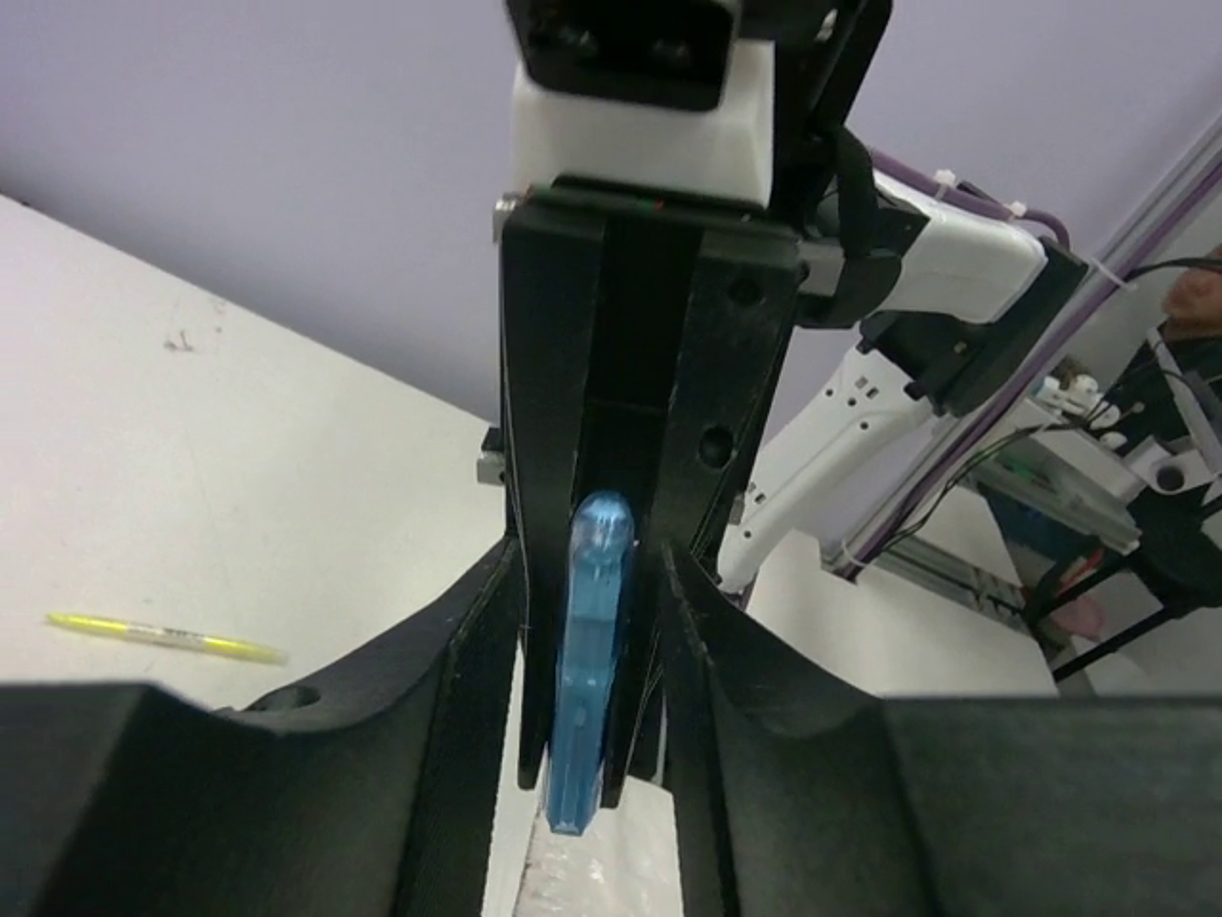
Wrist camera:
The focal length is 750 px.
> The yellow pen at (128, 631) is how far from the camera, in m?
Around 0.478 meters.
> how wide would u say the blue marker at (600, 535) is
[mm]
Something like 12 millimeters.
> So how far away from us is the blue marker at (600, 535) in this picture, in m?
0.143 meters, roughly.
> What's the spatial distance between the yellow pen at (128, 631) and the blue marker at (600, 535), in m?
About 0.471 meters apart.
